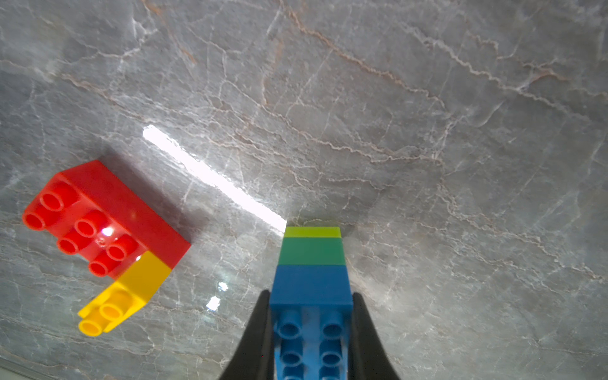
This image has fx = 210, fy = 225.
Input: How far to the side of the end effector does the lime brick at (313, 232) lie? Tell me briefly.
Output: Probably 2mm to the right.
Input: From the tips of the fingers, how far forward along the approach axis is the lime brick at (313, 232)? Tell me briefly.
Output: 32mm forward.
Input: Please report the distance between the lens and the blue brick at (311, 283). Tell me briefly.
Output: 88mm or so.
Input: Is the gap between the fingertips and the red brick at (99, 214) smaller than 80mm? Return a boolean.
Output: False
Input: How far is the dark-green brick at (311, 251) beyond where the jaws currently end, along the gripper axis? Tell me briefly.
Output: About 17mm.
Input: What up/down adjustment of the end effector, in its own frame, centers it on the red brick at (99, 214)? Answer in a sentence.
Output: It's 31mm up in the gripper's frame.
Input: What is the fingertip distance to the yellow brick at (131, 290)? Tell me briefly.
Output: 79mm in a straight line.
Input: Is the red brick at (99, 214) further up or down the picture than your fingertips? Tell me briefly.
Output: In the picture, the red brick at (99, 214) appears further up.
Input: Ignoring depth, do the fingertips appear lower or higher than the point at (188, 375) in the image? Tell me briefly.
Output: The fingertips are higher in the image.
